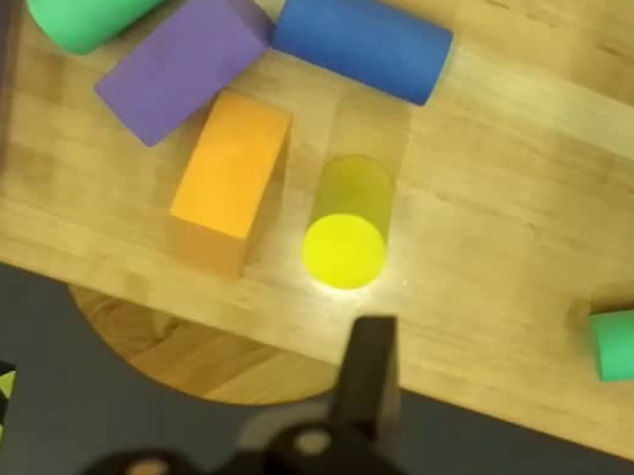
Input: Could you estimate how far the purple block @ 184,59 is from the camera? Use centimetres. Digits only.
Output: 42.1
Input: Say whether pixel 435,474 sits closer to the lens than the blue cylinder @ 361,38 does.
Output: no
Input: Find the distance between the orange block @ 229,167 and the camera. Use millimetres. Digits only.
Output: 442
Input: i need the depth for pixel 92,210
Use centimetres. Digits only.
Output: 49.7
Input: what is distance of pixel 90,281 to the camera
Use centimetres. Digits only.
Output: 51.1
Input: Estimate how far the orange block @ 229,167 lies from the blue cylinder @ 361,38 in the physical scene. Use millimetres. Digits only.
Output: 92
